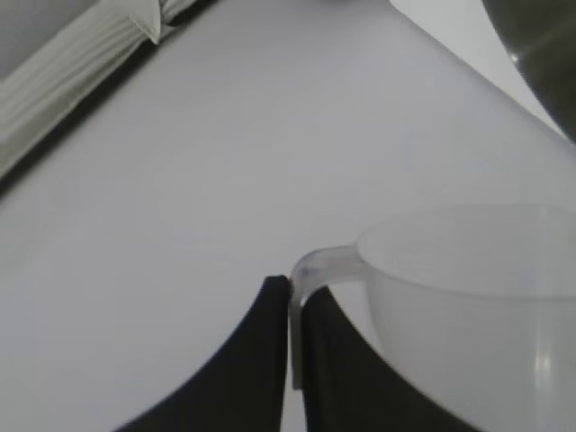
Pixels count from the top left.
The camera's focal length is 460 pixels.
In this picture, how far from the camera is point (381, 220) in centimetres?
55.1cm
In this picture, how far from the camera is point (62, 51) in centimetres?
102.2cm
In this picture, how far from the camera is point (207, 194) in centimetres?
66.7cm
